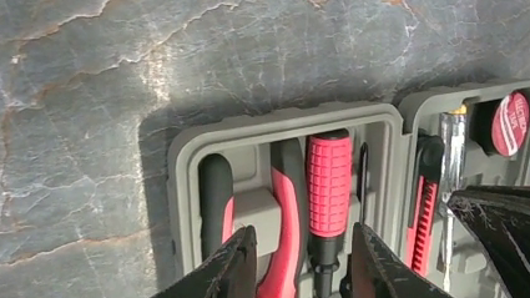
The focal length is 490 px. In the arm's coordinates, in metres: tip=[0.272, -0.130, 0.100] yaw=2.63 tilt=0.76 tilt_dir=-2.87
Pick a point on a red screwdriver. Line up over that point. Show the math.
Red screwdriver: pixel (328, 185)
Spot straight below the gripper: (212, 173)
Error right in the picture ≈ 0.059 m
Error up in the picture ≈ -0.019 m
Picture right, in the arm's axes = (cos(yaw), sin(yaw)) = (cos(2.63), sin(2.63)) = (-0.872, 0.490)
Picture up, in the arm's axes = (-sin(yaw), cos(yaw)) = (-0.490, -0.872)
Move = error right × picture right + error up × picture up = 0.059 × (-0.872, 0.490) + (-0.019) × (-0.490, -0.872) = (-0.042, 0.045) m
Target = tip + move = (0.272, -0.130) + (-0.042, 0.045) = (0.230, -0.085) m
Distance to move = √((-0.042)² + 0.045²) = 0.062 m
Lined up already (within 0.02 m)? 0.062 ≥ 0.02, so no
